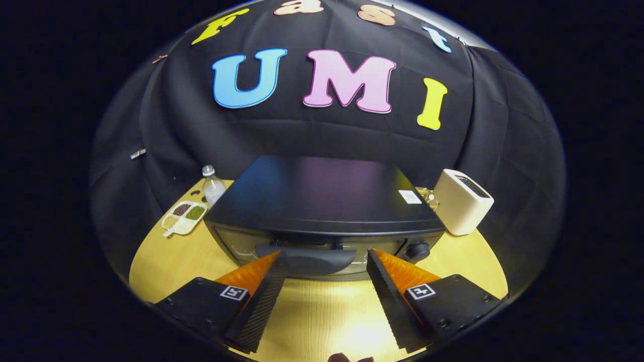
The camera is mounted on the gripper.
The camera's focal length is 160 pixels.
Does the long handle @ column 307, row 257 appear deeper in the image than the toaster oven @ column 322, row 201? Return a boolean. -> false
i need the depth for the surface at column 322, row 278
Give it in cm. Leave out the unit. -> 26.1
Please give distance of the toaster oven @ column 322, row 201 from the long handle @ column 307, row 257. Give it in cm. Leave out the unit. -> 9.1
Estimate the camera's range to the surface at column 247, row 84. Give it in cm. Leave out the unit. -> 46.3
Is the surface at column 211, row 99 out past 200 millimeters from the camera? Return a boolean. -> true
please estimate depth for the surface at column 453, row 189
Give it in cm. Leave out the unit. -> 40.3
